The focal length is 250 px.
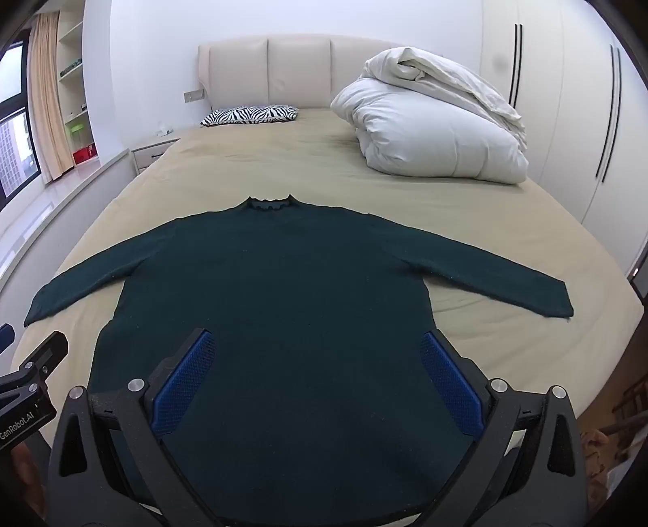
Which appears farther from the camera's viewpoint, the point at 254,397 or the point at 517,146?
the point at 517,146

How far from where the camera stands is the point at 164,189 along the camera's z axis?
587 millimetres

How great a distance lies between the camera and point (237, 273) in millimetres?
339

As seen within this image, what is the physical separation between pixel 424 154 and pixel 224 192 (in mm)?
533

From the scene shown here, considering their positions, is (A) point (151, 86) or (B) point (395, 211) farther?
(A) point (151, 86)

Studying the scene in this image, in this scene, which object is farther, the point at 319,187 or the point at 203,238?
the point at 319,187

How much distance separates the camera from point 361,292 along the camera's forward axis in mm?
319

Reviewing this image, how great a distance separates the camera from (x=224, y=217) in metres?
0.449

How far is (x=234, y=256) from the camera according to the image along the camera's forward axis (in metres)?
0.367

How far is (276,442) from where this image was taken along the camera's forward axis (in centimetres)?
17.8

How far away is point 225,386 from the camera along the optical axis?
0.724ft

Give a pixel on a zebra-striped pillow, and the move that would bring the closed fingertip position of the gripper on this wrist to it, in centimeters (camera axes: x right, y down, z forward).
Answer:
[249, 114], offset (-41.1, -90.3, 110.7)

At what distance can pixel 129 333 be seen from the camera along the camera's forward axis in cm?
24.6

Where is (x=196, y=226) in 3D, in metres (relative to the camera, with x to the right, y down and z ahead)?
(-0.233, -0.072, 0.429)

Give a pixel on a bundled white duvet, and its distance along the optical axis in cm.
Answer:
(433, 126), 56.4 cm

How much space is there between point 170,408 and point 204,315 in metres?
0.227

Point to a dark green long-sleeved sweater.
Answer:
[276, 292]

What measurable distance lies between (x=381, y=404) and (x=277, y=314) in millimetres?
155

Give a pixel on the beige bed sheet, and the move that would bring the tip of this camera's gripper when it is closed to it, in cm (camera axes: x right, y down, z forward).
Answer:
(284,162), offset (-10.9, -34.0, 57.4)

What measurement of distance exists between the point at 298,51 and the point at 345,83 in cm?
40.6

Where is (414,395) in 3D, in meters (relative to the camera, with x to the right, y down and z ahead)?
(0.093, 0.129, 0.213)
